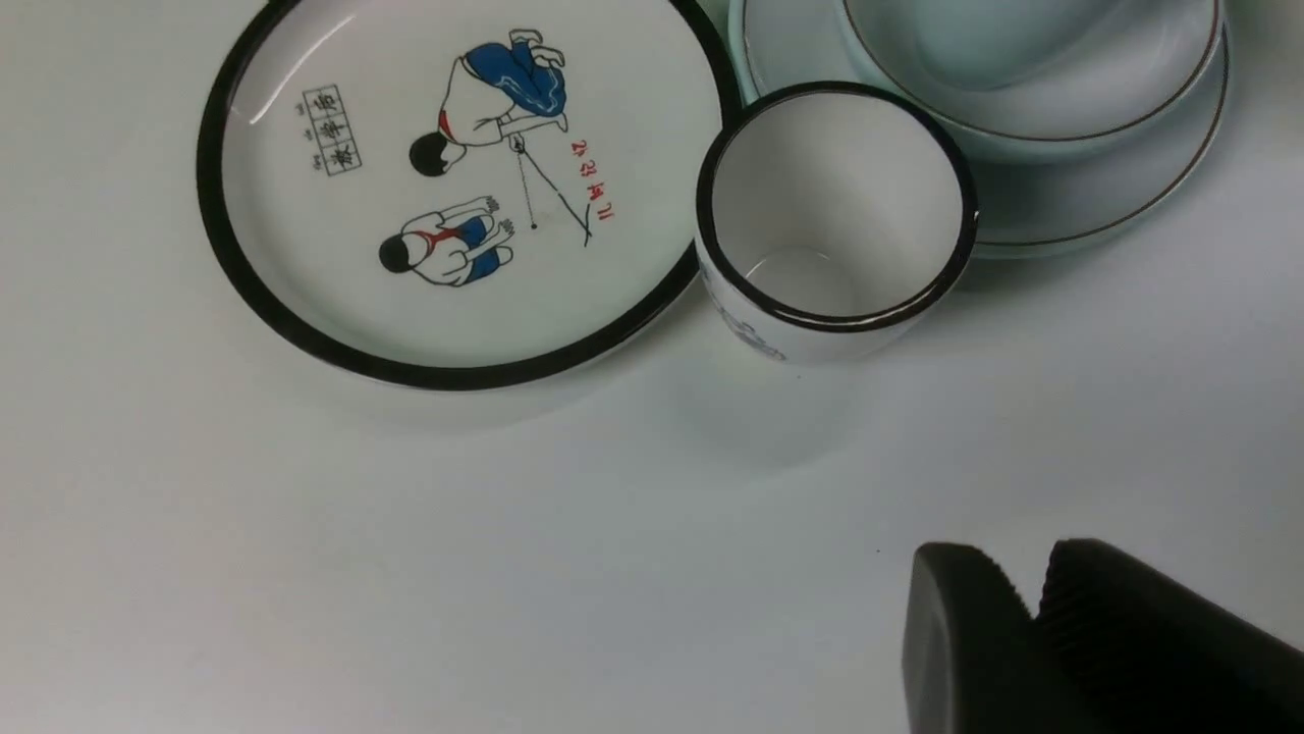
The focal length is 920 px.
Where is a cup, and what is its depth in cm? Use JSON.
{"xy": [835, 181], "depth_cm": 28.1}
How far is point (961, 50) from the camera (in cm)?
30.0
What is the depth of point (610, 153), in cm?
33.4
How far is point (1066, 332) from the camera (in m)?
0.32
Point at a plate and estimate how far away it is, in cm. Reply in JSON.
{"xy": [454, 146], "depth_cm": 33.6}
